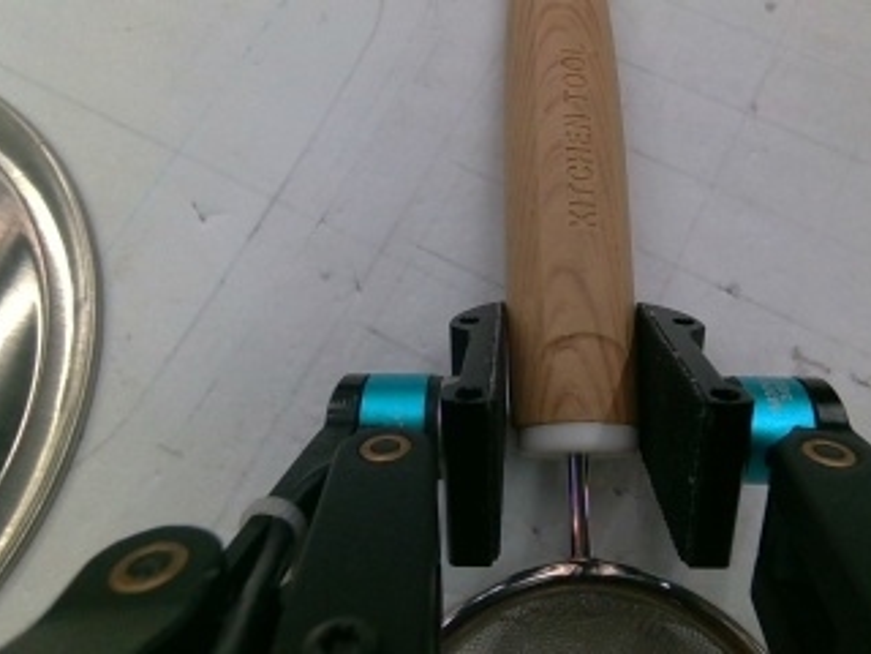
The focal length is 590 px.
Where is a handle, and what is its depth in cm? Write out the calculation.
Position in the image: (570, 164)
Opposite edges: (508, 214), (628, 211)
Span in the image = sqrt((628 - 508)^2 + (214 - 211)^2) = 120 px
True span ≈ 1.9 cm
Depth = focal length * true span / span in the image = 590 * 1.9 / 120 = 9.3 cm
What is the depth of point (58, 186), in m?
0.12
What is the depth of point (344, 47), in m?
0.13
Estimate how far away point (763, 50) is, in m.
0.13
